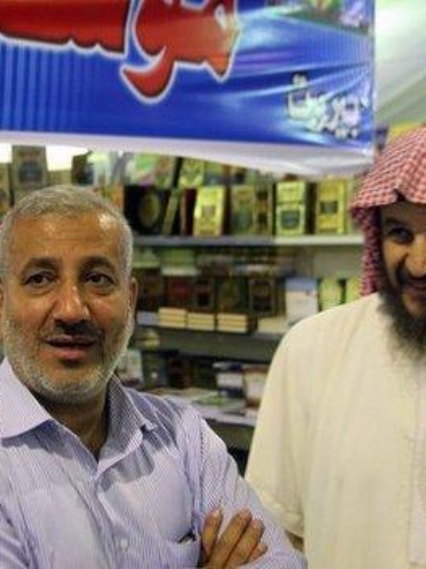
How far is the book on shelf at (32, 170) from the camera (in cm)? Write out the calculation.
Edge pixels: (17, 145), (17, 201)
Actual size ≈ 31.3 cm
Size in the image = 201 − 145 = 56 px
Focal length ≈ 880 px
Distance = focal length × actual size ÷ size in the image = 880 × 31.3 ÷ 56 = 491.9 cm
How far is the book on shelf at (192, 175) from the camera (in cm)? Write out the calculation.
Edge pixels: (190, 158), (190, 188)
Actual size ≈ 18.8 cm
Size in the image = 188 − 158 = 30 px
Distance = focal length × actual size ÷ size in the image = 880 × 18.8 ÷ 30 = 551.5 cm
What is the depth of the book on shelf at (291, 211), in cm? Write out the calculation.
Edge pixels: (291, 180), (289, 236)
Actual size ≈ 32.0 cm
Size in the image = √((291 − 289)² + (236 − 180)²) = 56 px
Distance = focal length × actual size ÷ size in the image = 880 × 32.0 ÷ 56 = 502.9 cm
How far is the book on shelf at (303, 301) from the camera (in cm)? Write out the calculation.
Edge pixels: (294, 277), (294, 323)
Actual size ≈ 26.2 cm
Size in the image = 323 − 277 = 46 px
Distance = focal length × actual size ÷ size in the image = 880 × 26.2 ÷ 46 = 501.2 cm
